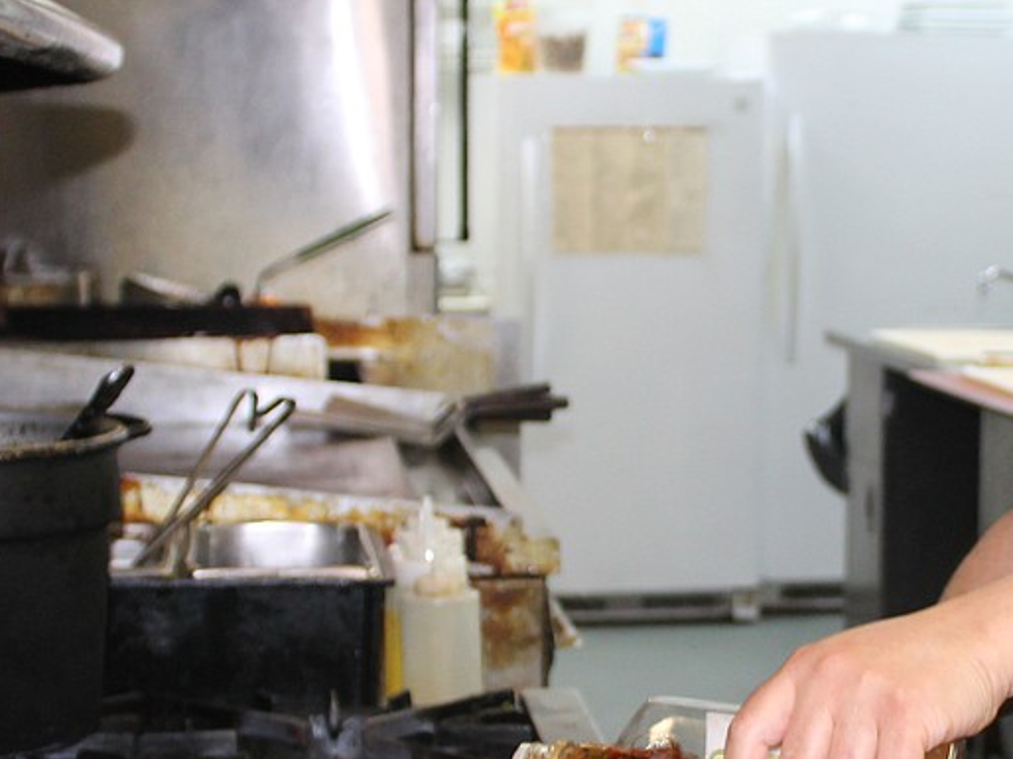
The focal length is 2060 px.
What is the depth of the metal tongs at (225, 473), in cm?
220.1
